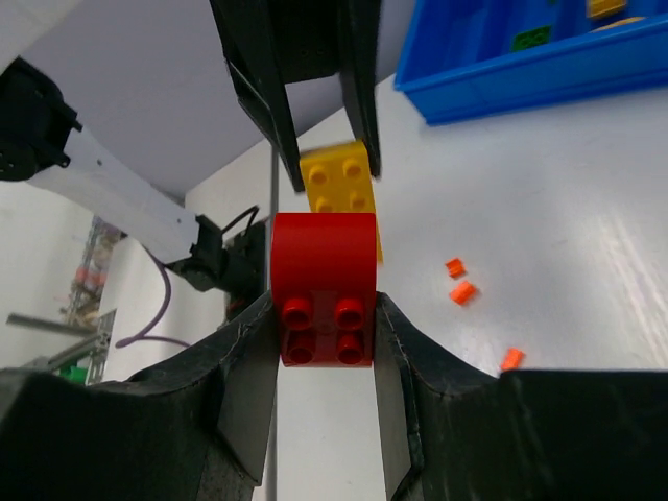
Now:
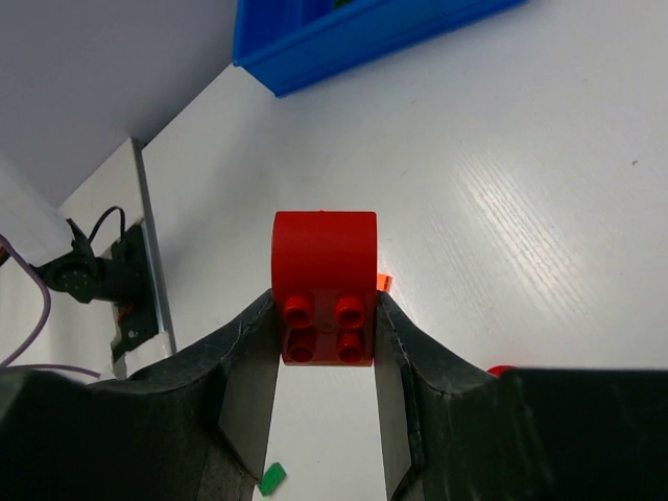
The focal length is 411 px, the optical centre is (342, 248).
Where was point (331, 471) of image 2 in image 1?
out of view
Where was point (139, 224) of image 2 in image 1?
[263, 222]
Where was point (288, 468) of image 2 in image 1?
out of view
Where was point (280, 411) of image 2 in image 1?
[373, 459]
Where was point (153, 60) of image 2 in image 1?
hidden
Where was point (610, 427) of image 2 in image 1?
on the gripper
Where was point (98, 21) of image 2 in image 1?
hidden
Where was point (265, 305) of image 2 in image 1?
on the gripper
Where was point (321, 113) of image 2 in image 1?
[476, 151]
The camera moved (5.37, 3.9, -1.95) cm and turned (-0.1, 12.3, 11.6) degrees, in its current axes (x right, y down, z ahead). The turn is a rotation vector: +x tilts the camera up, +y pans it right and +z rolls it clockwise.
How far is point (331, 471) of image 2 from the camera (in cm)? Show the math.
Same point in image 1: out of view, so can't triangulate
Depth by eye ≈ 40.1 cm
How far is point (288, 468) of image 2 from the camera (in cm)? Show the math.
Same point in image 1: out of view, so can't triangulate
Depth by eye ≈ 42.6 cm
